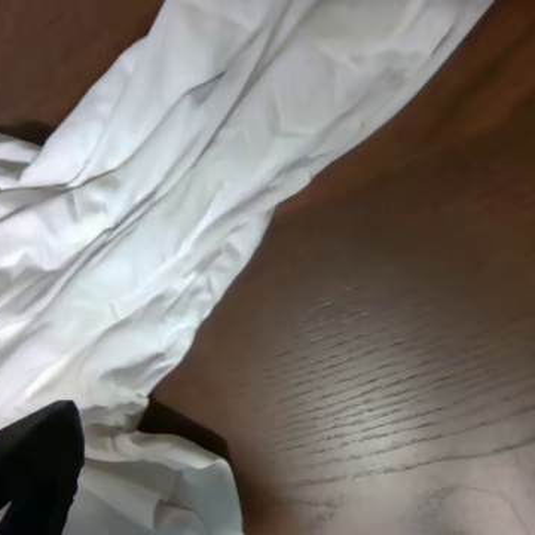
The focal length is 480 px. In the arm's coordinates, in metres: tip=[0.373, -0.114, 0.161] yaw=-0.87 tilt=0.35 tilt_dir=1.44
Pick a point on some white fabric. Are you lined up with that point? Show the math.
White fabric: pixel (57, 254)
Going straight down, the gripper lands at: (395, 277)
Offset right in the picture ≈ -0.198 m
Offset up in the picture ≈ 0.006 m
Picture right, in the arm's axes = (cos(yaw), sin(yaw)) = (cos(-0.87), sin(-0.87)) = (0.645, -0.764)
Picture up, in the arm's axes = (-sin(yaw), cos(yaw)) = (0.764, 0.645)
Move = offset right × picture right + offset up × picture up = -0.198 × (0.645, -0.764) + 0.006 × (0.764, 0.645) = (-0.123, 0.155) m
New position = tip + move = (0.373, -0.114) + (-0.123, 0.155) = (0.250, 0.041) m
Length of the move = √((-0.123)² + 0.155²) = 0.198 m
Lined up (within 0.02 m)? 0.198 ≥ 0.02, so no
